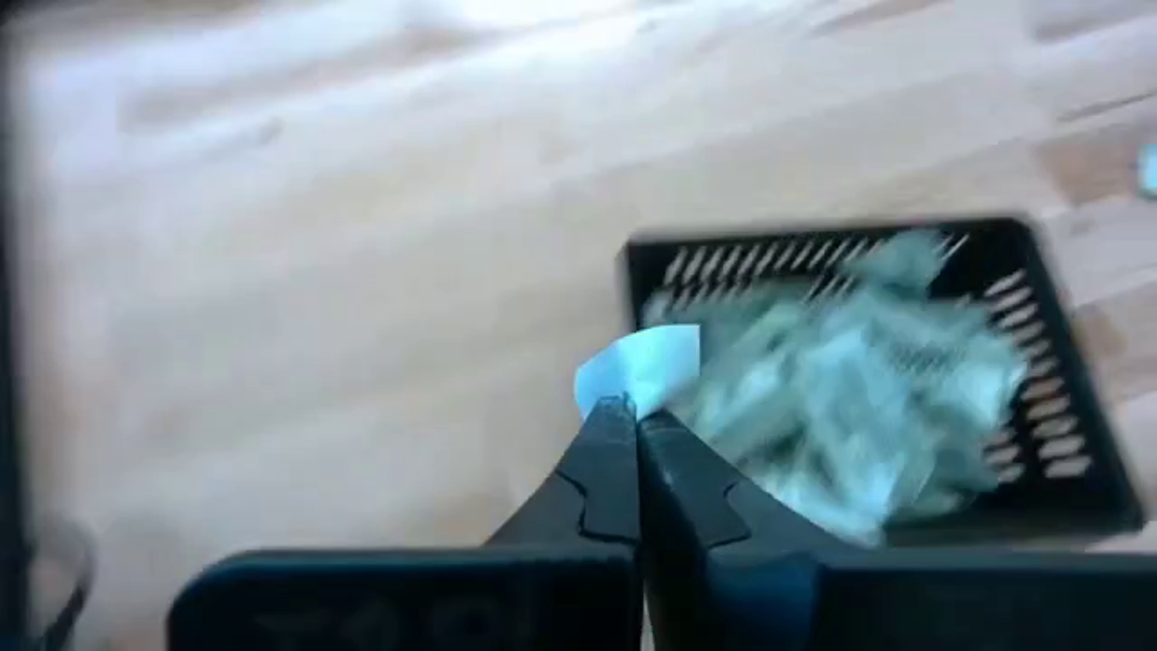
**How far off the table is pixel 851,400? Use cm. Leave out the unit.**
4.2

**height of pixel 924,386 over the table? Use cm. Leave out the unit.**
4.5

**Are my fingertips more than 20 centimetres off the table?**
no

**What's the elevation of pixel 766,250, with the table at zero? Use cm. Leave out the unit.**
4.9

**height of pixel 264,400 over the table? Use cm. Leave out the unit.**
0.0

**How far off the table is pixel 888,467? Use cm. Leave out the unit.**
4.1

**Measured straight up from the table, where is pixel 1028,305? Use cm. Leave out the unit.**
4.5

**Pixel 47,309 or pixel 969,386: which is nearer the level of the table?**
pixel 47,309

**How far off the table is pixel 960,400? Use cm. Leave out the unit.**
4.6

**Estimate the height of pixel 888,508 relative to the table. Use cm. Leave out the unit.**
4.1

